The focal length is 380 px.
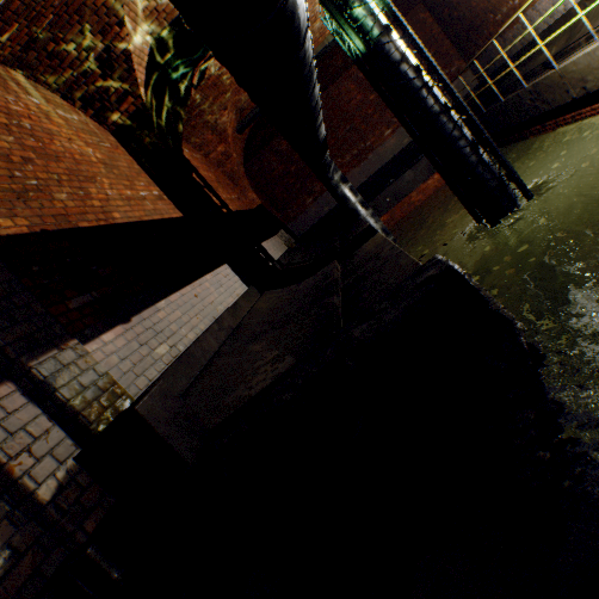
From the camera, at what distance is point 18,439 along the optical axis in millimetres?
2047

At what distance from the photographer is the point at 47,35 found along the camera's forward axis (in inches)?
187

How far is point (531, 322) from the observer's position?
1011 cm

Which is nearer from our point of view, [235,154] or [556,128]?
[556,128]

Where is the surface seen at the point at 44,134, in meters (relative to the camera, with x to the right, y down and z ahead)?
(-2.95, -1.93, 4.47)

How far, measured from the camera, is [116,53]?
537 centimetres

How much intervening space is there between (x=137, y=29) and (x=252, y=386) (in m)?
5.52

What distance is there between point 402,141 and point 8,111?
14061 millimetres

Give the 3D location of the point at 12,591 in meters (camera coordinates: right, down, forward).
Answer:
(-1.26, 1.28, 1.79)

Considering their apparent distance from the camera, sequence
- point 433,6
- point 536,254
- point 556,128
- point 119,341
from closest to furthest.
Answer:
point 119,341 → point 536,254 → point 556,128 → point 433,6

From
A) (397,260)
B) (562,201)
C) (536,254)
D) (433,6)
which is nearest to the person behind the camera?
(397,260)

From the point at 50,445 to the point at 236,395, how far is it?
1.16 metres

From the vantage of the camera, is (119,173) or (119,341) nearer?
(119,341)

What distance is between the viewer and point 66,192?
4.04 m

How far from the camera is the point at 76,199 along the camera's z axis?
412cm

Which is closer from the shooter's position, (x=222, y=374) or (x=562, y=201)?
(x=222, y=374)

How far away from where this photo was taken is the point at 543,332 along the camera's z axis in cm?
945

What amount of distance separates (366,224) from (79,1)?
19.7ft

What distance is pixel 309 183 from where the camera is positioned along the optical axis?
1605 centimetres

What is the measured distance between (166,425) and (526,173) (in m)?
12.7

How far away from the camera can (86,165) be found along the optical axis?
15.7ft

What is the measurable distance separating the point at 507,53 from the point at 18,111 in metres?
13.6

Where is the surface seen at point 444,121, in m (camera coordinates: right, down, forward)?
(2.33, -2.87, 5.91)
